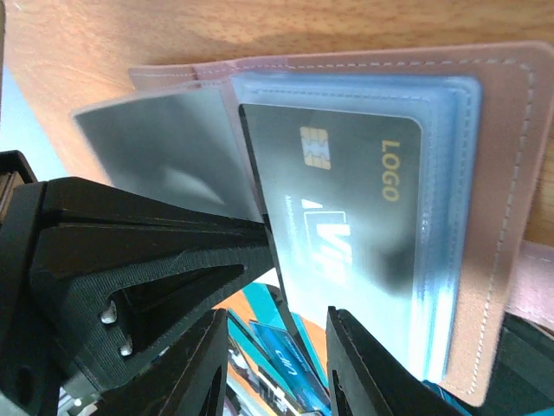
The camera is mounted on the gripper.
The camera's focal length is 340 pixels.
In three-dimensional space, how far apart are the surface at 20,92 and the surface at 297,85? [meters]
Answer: 0.502 meters.
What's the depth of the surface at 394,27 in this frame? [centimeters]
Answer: 7.0 centimeters.
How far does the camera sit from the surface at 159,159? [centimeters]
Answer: 14.4 centimeters.
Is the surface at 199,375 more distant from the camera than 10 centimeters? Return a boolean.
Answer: False
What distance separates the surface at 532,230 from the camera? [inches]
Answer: 2.8 inches.
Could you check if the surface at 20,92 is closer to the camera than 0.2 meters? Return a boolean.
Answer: False
